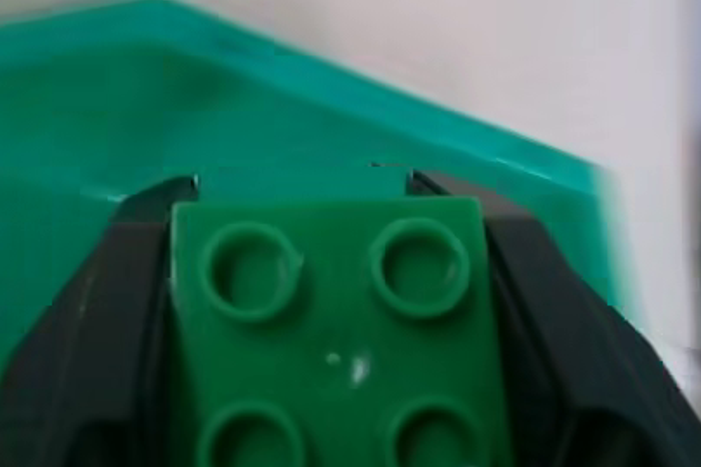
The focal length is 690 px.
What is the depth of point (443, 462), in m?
0.063
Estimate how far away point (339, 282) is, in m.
0.068
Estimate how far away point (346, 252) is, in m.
0.069
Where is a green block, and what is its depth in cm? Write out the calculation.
Location: (337, 398)
Edge pixels: (172, 375), (500, 375)
Size in the image = 500 - 172 = 328 px
Physical size: about 3.1 cm
Distance = focal length * physical size / size in the image = 690 * 3.1 / 328 = 6.5 cm
